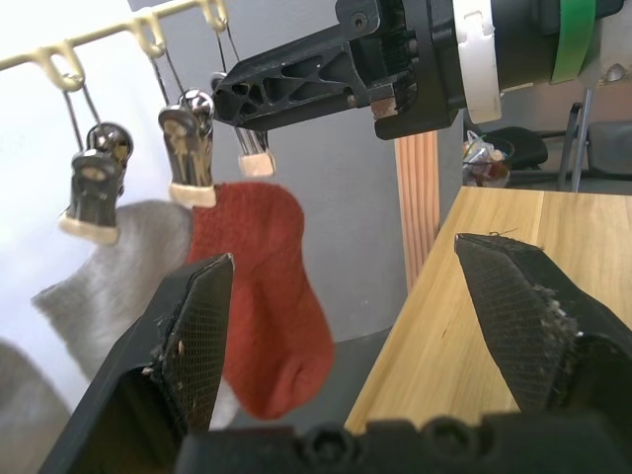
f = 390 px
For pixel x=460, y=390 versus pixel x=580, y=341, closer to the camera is pixel x=580, y=341.
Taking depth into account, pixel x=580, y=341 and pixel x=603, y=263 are 36.9 cm apart.
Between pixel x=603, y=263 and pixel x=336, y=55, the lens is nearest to pixel x=336, y=55.
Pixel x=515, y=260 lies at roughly 7.9 cm from the camera.
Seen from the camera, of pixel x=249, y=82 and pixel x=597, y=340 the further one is pixel x=249, y=82.
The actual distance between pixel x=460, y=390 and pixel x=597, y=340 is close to 25.5 cm.
